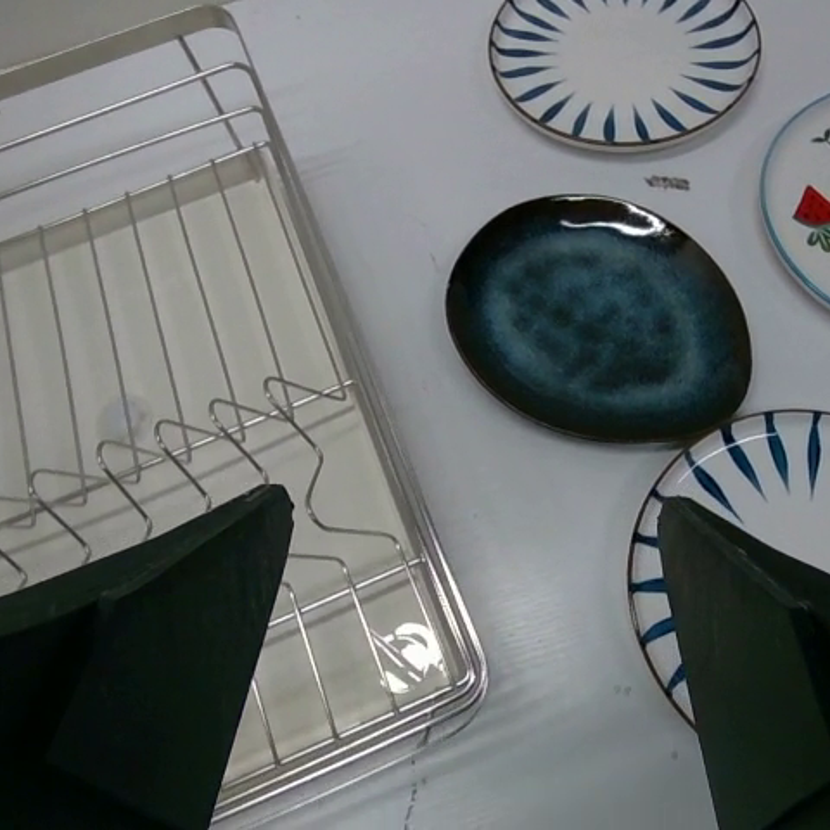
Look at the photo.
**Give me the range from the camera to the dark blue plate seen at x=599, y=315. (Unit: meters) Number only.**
0.44

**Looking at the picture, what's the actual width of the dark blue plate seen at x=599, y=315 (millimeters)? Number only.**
185

